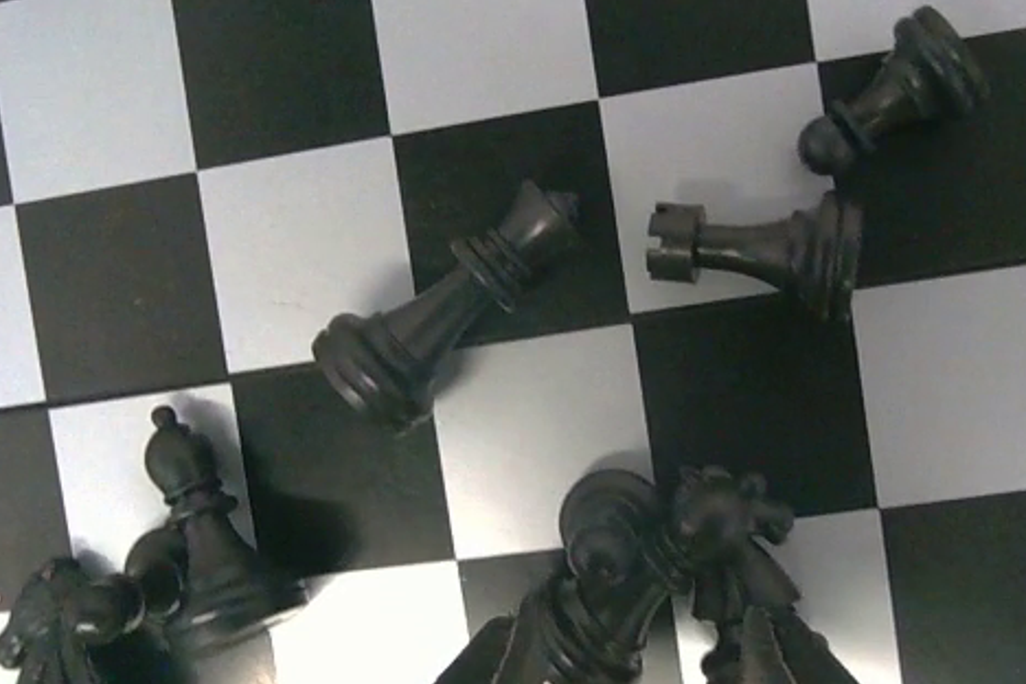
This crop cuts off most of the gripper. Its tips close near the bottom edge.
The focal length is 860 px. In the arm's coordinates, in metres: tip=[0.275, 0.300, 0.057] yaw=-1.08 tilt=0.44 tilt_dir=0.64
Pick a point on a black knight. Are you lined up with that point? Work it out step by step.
Black knight: at (735, 525)
Spot straight below the gripper: (649, 614)
Gap right in the picture ≈ 0.012 m
Gap up in the picture ≈ 0.012 m
Picture right, in the arm's axes = (cos(yaw), sin(yaw)) = (cos(-1.08), sin(-1.08)) = (0.471, -0.882)
Picture up, in the arm's axes = (-sin(yaw), cos(yaw)) = (0.882, 0.471)
Move = gap right × picture right + gap up × picture up = 0.012 × (0.471, -0.882) + 0.012 × (0.882, 0.471) = (0.016, -0.005) m
Goal = tip + move = (0.275, 0.300) + (0.016, -0.005) = (0.291, 0.295) m
Length of the move = √(0.016² + (-0.005)²) = 0.017 m
Lined up (within 0.02 m)? 0.017 < 0.02, so yes
